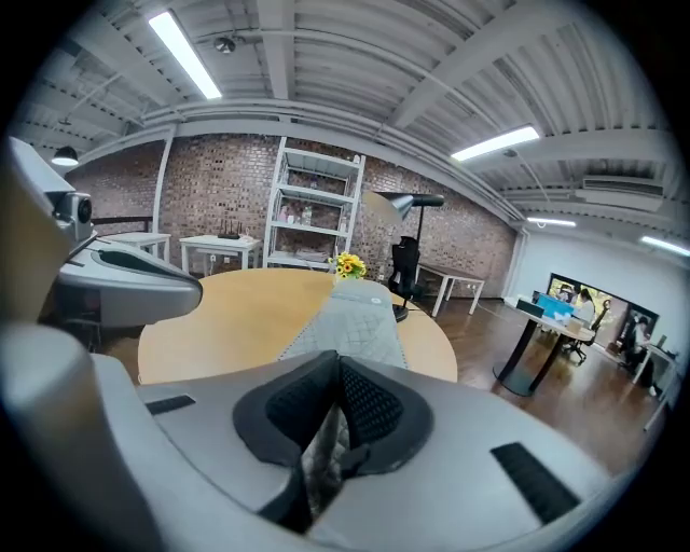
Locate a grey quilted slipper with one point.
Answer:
(350, 314)

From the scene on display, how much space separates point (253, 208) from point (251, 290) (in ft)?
6.98

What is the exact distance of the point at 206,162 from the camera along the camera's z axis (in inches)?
72.32

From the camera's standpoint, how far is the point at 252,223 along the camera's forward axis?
7.459 ft

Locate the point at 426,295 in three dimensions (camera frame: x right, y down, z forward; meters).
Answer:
(1.923, 0.605, 3.343)

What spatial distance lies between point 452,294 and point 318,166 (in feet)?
13.06

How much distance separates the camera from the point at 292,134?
2012 millimetres

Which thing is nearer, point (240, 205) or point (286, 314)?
point (286, 314)

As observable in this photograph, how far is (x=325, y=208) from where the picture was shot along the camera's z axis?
2.45 meters

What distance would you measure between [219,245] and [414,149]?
9.881ft

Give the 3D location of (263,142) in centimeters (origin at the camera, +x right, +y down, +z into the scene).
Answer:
(-116.2, -192.2, 197.7)

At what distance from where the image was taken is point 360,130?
76.19 inches

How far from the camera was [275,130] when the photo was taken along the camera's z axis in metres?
1.94

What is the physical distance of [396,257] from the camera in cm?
227.6

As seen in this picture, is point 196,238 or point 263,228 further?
point 263,228

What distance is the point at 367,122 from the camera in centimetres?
171.2

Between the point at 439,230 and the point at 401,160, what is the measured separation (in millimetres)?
1561

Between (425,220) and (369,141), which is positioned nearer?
(369,141)
